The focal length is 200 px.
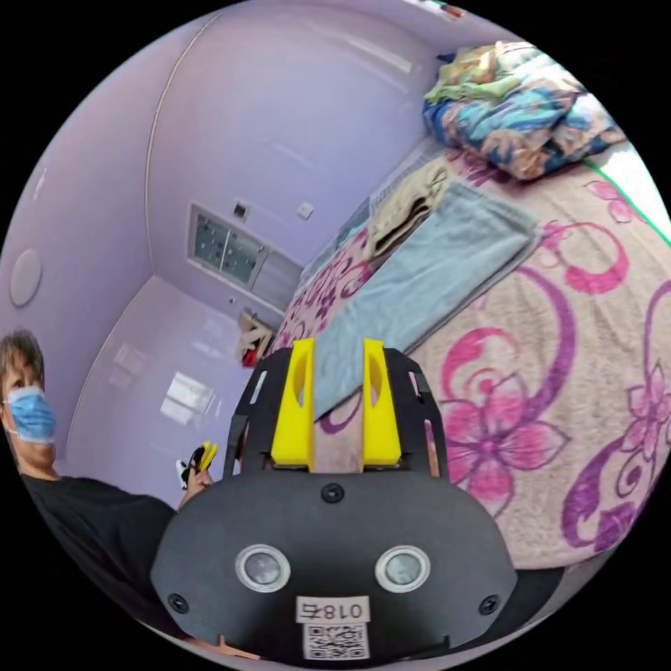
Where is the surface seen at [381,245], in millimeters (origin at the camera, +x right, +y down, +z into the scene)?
(103, -208, 390)

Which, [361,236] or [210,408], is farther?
[210,408]

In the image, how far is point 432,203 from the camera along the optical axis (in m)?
0.29

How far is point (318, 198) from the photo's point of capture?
1199 millimetres

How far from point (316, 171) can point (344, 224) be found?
0.42m

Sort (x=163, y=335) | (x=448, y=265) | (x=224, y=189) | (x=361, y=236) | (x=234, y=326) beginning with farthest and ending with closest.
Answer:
1. (x=234, y=326)
2. (x=163, y=335)
3. (x=224, y=189)
4. (x=361, y=236)
5. (x=448, y=265)

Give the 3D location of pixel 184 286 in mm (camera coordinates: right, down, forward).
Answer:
(-2126, -799, 2273)

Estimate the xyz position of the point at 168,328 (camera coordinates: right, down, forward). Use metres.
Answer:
(-2.267, -0.196, 2.143)

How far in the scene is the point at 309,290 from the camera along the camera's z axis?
1.09m

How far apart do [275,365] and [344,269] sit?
678 mm

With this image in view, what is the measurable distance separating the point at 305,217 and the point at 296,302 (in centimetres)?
71.1

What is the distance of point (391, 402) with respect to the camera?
0.254ft

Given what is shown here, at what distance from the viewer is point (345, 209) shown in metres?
1.23

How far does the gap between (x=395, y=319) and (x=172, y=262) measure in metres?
2.89

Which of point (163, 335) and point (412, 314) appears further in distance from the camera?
point (163, 335)

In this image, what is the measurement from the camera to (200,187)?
1147 mm

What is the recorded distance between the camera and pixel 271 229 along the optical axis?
1471 millimetres

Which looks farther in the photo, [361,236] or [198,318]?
[198,318]

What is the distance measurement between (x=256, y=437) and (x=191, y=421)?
276.1 cm

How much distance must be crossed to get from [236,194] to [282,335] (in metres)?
1.26

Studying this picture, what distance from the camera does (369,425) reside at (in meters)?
0.07

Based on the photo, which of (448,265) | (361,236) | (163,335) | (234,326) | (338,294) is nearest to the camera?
(448,265)

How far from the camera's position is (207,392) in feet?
7.30
